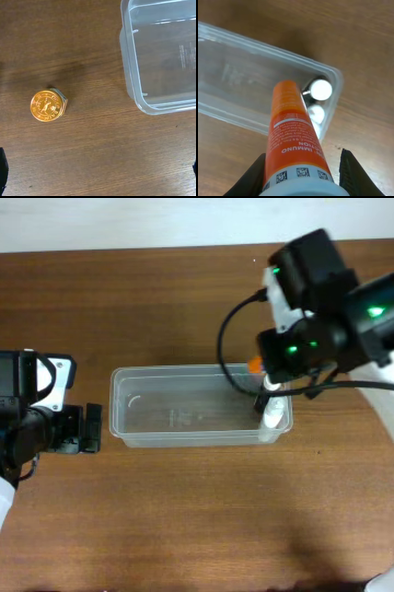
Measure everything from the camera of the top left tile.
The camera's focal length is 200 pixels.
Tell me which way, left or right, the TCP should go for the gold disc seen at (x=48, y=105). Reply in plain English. Left for the gold disc seen at (x=48, y=105).
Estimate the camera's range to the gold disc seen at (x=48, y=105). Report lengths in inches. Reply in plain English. Approximately 9 inches.
